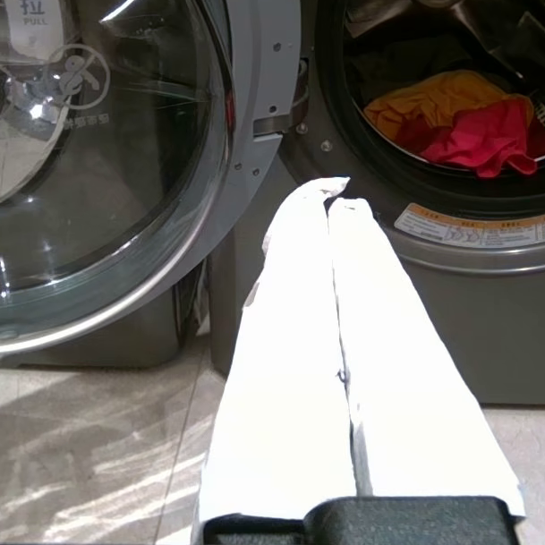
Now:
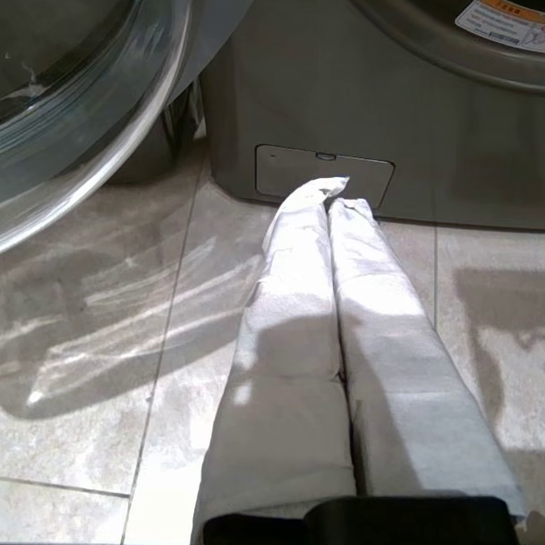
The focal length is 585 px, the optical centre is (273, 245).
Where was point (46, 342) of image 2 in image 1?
[54, 507]
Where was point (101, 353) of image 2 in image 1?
[104, 516]
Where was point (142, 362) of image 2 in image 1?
[142, 525]
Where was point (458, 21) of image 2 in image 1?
[396, 224]
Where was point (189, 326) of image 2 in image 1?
[187, 492]
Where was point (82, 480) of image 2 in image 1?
out of view
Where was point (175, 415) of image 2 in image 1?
out of view
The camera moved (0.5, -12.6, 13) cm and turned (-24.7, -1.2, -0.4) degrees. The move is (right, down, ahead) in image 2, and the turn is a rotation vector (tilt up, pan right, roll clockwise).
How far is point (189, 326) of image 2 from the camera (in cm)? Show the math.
Same point in image 1: (187, 492)
Lens distortion: small
Corrected for the turn = (187, 492) rotated by (24.7, 1.2, 0.4) degrees = (205, 226)
Shift in y = 226 - 326 = -100 px
Pixels from centre = 226 - 245 = -19 px
Depth = (focal length × move down - pixels from centre × move ahead) / shift = (585 × (-12.6) - (-19) × 13) / (-100) = (-7371 - (-247)) / (-100) = -7124 / (-100) = 71.2 cm
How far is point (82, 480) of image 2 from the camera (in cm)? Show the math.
Same point in image 1: out of view, so can't triangulate
Depth by eye ≈ 64.3 cm
